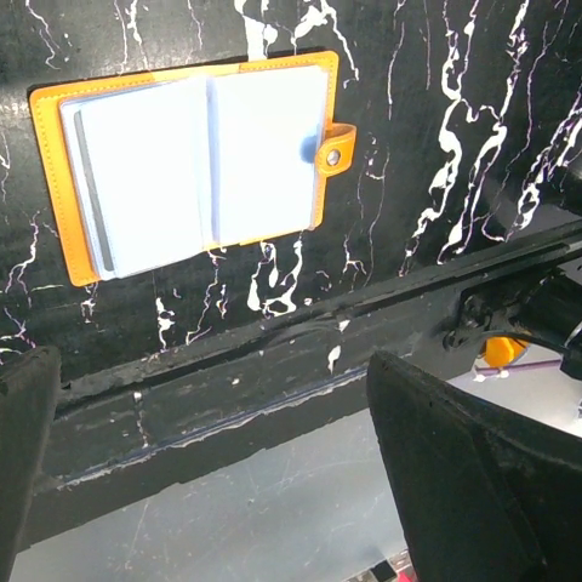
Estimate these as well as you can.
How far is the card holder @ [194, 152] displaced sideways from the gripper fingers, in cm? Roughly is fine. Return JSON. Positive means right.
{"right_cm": -1}

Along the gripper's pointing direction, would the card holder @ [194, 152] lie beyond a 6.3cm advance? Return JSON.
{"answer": true}

